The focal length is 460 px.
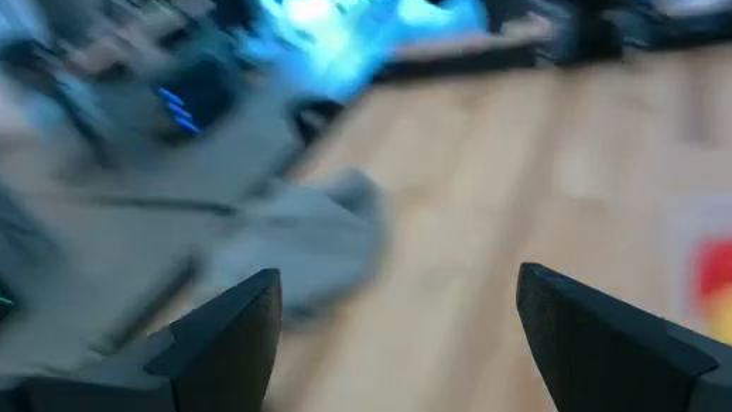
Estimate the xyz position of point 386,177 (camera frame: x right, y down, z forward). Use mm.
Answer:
(26, -37, 584)

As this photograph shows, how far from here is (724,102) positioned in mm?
485

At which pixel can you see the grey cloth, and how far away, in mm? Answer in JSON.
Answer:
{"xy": [308, 253], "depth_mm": 435}

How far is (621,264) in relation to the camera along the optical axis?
366mm

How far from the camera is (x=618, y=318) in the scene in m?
0.075

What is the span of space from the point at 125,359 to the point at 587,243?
15.69 inches

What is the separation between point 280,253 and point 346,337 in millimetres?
102

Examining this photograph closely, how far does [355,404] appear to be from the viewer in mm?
342

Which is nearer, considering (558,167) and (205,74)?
(558,167)

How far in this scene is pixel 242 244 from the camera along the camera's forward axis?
457 millimetres

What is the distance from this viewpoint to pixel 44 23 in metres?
3.606

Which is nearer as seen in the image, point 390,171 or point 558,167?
point 558,167

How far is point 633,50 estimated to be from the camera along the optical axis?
0.616 meters

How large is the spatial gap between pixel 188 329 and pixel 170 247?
2537 mm

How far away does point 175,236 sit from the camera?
8.112 feet

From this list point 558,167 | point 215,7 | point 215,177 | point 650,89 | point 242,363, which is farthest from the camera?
point 215,7

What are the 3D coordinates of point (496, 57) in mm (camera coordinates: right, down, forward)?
(209, -239, 738)

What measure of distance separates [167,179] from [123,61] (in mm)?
1008
